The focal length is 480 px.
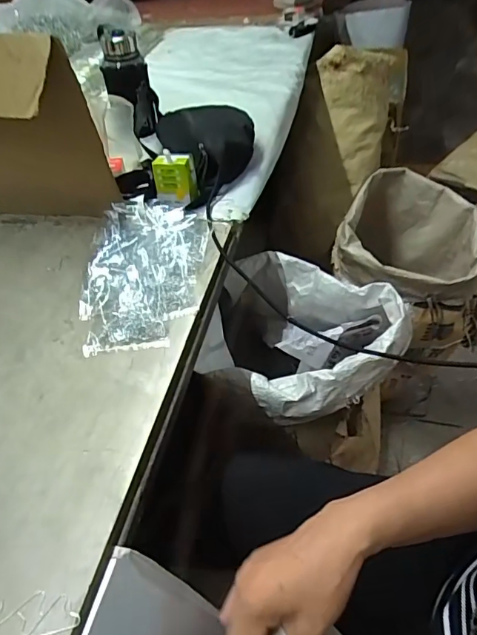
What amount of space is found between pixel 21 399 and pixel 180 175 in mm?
384

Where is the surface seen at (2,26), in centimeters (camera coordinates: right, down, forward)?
(-74.6, -92.2, 151.3)

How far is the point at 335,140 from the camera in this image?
5.008ft

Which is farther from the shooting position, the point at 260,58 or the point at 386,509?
the point at 260,58

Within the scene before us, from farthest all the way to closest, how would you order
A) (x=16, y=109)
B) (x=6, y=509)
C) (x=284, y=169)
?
(x=284, y=169), (x=16, y=109), (x=6, y=509)

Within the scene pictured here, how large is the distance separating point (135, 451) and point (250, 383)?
0.247 metres

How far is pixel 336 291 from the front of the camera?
709mm

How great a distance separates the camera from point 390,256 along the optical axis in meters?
1.236

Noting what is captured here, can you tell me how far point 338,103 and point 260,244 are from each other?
0.596m

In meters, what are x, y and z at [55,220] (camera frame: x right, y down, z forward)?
(-0.284, -0.151, 0.742)

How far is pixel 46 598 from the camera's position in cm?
35.7

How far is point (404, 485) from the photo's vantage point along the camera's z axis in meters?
0.385

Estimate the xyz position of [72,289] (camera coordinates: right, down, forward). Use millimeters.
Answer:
(-212, -35, 610)

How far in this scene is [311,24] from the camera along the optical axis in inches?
68.09

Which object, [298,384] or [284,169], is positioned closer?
[298,384]

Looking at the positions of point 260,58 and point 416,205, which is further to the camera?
point 260,58

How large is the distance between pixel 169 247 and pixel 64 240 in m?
0.179

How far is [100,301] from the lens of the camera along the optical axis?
0.587 meters

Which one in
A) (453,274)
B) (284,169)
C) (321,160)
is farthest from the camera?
(321,160)

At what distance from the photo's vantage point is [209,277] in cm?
61.5

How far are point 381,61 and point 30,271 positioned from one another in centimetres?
146.1

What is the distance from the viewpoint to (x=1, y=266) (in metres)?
0.668

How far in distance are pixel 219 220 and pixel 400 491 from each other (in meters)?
0.456
